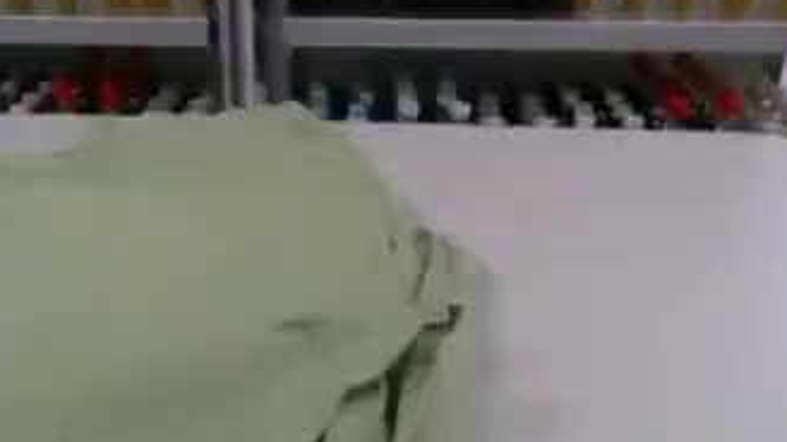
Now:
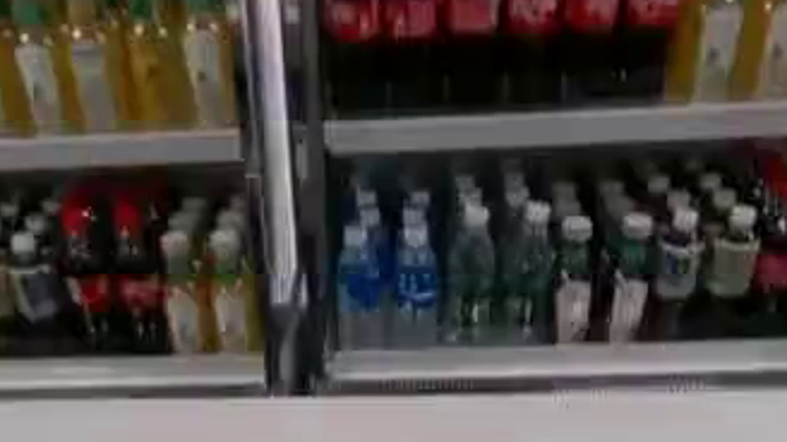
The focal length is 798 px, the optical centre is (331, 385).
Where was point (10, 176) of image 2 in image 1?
[10, 53]
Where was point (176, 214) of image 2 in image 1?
[154, 100]
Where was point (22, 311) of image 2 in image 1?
hidden
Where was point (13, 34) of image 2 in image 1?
out of view
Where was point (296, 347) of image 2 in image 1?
hidden
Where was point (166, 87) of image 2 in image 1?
out of view
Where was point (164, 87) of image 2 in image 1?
out of view
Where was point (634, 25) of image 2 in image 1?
out of view
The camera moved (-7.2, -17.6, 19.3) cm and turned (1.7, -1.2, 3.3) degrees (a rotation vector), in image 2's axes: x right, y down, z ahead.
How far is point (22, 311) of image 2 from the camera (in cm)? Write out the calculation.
Match in image 1: hidden, so can't triangulate
Estimated depth ≈ 116.7 cm
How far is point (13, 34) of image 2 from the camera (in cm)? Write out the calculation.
Match in image 1: out of view, so can't triangulate
Estimated depth ≈ 99.9 cm
